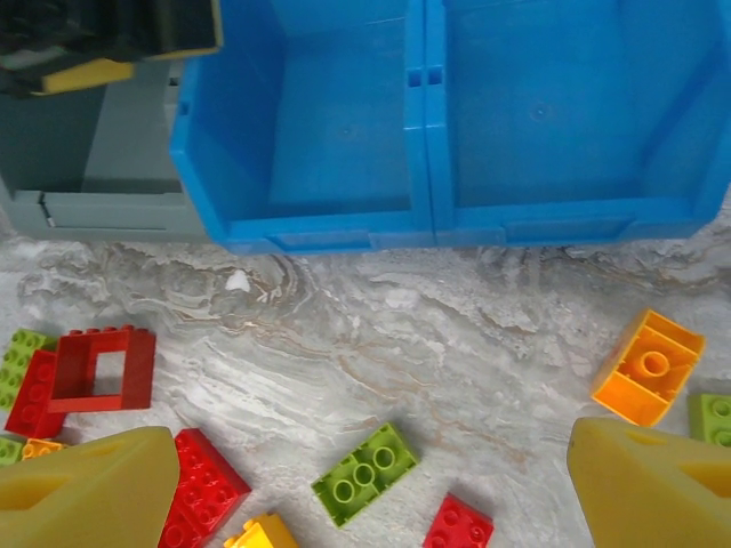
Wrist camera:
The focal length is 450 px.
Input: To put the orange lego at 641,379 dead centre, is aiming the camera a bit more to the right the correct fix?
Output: yes
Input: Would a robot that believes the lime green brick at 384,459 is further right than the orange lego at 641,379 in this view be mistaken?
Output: yes
